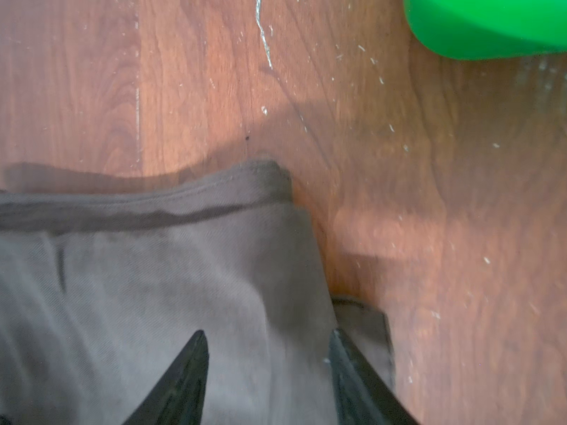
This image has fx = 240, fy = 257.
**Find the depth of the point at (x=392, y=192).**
About 5.7 inches from the camera.

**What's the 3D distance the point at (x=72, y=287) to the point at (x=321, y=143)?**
My estimate is 8.6 inches.

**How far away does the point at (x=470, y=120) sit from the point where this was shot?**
It's roughly 5.3 inches from the lens.

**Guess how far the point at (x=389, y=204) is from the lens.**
Roughly 5.8 inches from the viewpoint.

